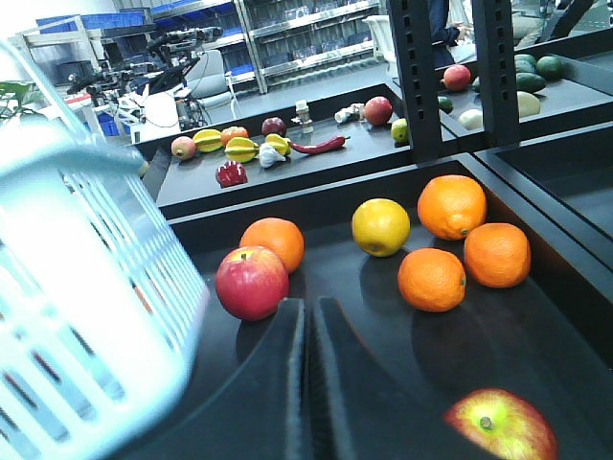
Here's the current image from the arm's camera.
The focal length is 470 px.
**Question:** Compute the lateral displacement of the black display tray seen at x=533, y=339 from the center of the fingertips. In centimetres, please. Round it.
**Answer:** Right by 23 cm.

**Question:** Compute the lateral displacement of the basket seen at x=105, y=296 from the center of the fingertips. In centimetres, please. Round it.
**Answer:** Left by 11 cm.

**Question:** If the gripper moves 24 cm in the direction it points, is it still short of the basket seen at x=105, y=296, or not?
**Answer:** No.

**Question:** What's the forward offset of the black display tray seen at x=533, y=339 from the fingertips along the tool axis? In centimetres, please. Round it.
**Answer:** 30 cm.

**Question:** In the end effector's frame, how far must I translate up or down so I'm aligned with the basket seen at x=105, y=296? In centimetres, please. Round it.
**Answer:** Down by 7 cm.

